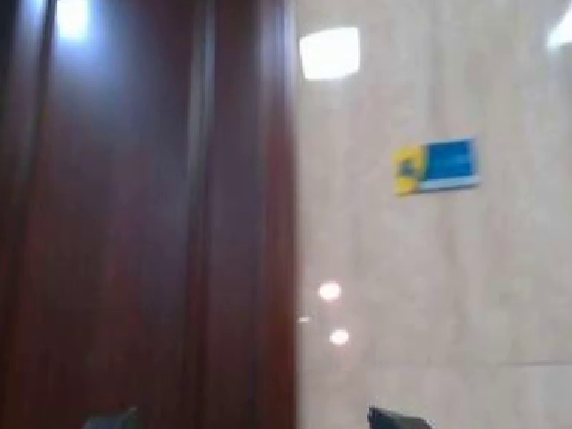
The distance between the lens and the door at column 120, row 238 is 94.5cm.
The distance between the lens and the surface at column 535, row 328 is 73.5cm.
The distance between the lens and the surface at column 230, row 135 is 97.8cm.
